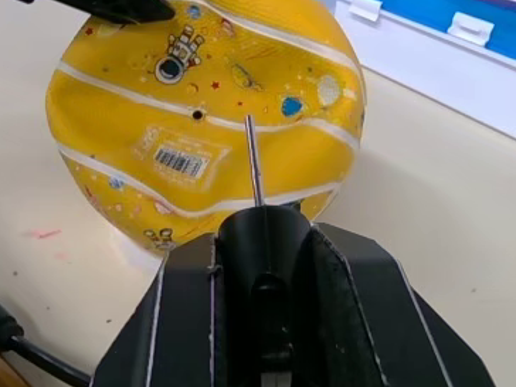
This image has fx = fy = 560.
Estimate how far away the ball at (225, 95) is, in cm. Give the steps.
Actual size ≈ 15.2 cm
Edge pixels: (101, 211), (324, 5)
Apparent size = √((324 − 101)² + (211 − 5)²) = 304 px
Distance = focal length × actual size ÷ apparent size = 560 × 15.2 ÷ 304 = 28.0 cm
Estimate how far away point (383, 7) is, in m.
0.548
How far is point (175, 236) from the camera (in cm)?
27.4
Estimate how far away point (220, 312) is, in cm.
7.0
